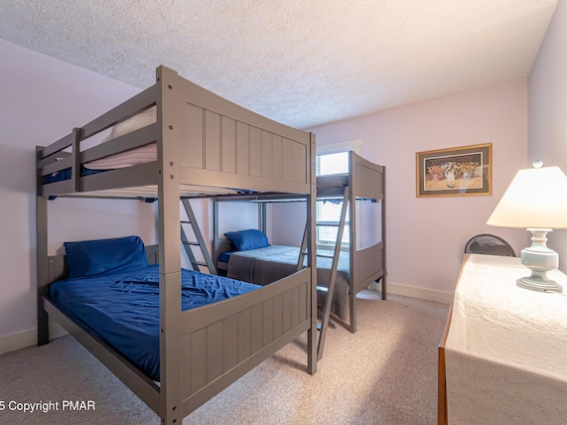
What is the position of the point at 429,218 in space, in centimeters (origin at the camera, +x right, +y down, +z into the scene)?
(186, 8, 319)

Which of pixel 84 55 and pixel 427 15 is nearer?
pixel 427 15

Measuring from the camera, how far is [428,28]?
188 centimetres

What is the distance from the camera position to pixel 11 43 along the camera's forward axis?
2095 millimetres

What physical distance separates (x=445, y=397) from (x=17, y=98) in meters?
3.41

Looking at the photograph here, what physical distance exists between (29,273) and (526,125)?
5.03 m

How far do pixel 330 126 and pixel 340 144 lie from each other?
376 mm

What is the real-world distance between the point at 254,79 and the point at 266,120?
1547 millimetres

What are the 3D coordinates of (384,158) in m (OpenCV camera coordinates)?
(1.42, -0.76, 3.51)

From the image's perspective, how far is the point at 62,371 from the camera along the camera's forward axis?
6.12 feet

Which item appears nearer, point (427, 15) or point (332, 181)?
point (427, 15)

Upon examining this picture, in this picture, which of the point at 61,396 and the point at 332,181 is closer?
the point at 61,396

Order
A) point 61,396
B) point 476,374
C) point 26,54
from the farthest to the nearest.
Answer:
point 26,54, point 61,396, point 476,374

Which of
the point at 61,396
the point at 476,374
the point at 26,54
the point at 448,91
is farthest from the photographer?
the point at 448,91

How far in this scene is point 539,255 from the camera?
4.02ft

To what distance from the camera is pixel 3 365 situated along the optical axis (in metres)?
1.92

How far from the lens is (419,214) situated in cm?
326

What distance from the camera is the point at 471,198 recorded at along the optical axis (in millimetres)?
2944

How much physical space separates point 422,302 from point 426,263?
0.48 meters

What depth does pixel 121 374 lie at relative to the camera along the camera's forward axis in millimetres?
1275

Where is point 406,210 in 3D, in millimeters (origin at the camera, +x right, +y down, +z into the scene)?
(1649, -35, 3359)

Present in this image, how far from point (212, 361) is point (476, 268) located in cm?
166

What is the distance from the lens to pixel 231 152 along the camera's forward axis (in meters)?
1.24
